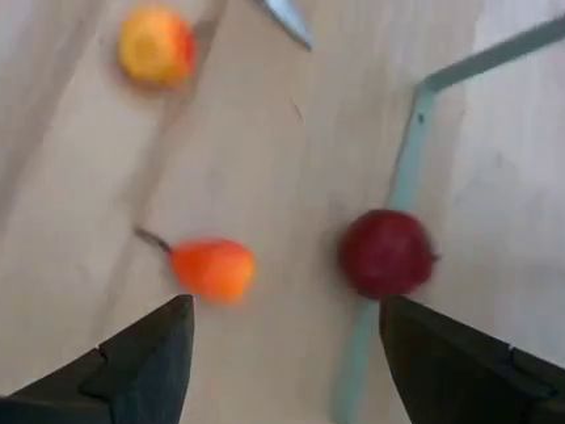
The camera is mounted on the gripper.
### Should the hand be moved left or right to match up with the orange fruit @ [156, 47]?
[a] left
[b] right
[a]

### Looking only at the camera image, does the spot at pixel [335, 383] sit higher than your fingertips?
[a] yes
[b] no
[b]

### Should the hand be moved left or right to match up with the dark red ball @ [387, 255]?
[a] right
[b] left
[a]

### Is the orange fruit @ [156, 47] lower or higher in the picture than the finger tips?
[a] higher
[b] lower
[a]

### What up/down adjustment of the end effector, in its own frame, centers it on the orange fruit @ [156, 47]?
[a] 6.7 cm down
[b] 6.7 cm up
[b]

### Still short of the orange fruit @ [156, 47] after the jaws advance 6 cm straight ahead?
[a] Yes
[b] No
[a]

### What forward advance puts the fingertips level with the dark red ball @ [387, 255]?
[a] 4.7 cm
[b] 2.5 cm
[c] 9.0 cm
[c]

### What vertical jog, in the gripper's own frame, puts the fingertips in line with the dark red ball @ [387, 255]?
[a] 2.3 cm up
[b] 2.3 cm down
[b]

